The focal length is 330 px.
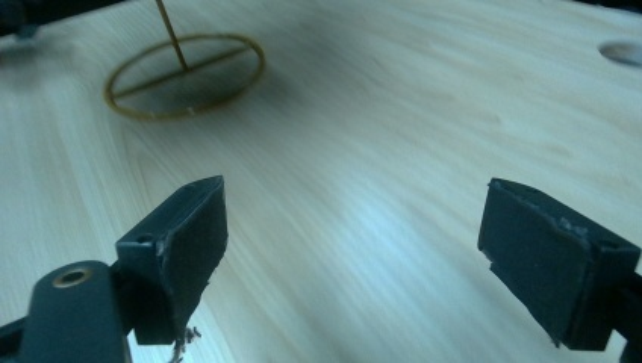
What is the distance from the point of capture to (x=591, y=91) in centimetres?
26.6

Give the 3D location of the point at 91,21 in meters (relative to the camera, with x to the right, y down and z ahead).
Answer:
(-0.314, -0.219, 0.448)

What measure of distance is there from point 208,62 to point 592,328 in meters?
0.367

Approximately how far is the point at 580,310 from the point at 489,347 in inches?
3.88

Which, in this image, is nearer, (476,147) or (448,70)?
(476,147)

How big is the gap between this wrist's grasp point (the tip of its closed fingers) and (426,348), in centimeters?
8.7

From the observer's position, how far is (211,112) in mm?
285

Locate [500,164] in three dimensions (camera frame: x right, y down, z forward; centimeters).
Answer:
(12.1, -1.2, 22.0)

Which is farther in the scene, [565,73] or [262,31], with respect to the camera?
[262,31]

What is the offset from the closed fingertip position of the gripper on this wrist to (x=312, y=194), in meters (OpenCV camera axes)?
(-0.014, 0.002, 0.102)

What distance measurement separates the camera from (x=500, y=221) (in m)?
0.087

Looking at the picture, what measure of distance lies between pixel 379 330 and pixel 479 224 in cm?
8.7

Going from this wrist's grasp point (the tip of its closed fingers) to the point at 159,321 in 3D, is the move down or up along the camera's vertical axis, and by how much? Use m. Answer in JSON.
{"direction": "down", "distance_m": 0.022}

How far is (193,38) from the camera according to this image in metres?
0.392

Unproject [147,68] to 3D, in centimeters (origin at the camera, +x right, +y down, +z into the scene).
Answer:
(-18.4, -12.0, 34.8)

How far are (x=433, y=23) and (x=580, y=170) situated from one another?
24.0 centimetres

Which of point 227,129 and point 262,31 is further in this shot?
point 262,31

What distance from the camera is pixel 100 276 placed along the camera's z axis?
5.9cm

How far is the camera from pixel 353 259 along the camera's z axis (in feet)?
0.594

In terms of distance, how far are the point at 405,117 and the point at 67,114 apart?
0.979 feet

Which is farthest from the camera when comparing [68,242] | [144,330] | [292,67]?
[292,67]

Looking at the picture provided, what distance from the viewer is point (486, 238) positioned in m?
0.093

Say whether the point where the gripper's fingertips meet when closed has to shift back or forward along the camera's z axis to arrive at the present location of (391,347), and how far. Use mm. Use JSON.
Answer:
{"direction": "forward", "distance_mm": 37}

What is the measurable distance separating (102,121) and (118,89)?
2.03 inches

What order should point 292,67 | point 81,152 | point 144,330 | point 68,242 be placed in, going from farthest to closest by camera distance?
point 292,67, point 81,152, point 68,242, point 144,330

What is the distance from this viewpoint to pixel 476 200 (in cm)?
20.3

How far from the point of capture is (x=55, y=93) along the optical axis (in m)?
0.323
